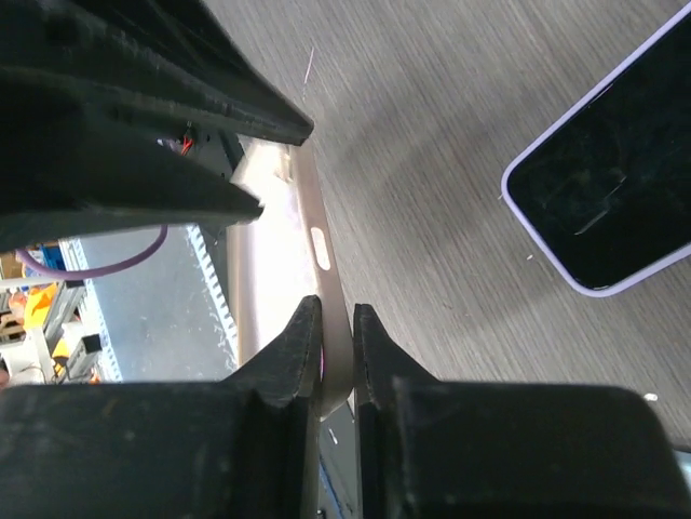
- Taking depth into account, what's the distance between pixel (x=628, y=60) and pixel (x=279, y=270)? Measure in metres.
- 0.171 m
- Is pixel (x=532, y=17) further back in the scene than pixel (x=144, y=143)? (yes/no)
- yes
- What distance is pixel (x=628, y=60) from the camera at? Measure in metres.
- 0.166 m
- What's the distance from my viewpoint to pixel (x=352, y=21)? Measure in metres.
- 0.267 m
- Which is more close to camera, pixel (x=393, y=355) or pixel (x=259, y=212)?
- pixel (x=393, y=355)
